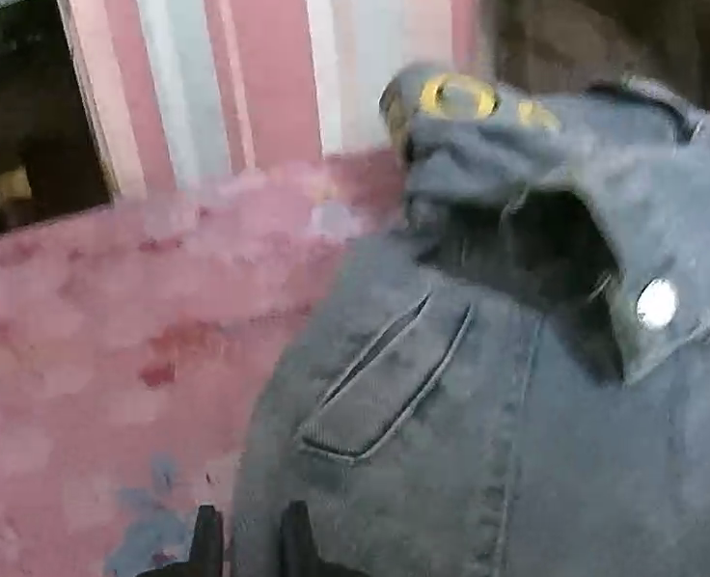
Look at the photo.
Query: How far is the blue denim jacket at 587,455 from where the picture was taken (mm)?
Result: around 185 millimeters
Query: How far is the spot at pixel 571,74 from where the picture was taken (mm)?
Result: around 818 millimeters
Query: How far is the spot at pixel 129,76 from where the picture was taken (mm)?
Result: around 782 millimeters
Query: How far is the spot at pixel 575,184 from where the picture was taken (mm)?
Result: around 210 millimeters
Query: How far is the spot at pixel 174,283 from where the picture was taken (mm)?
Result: around 312 millimeters
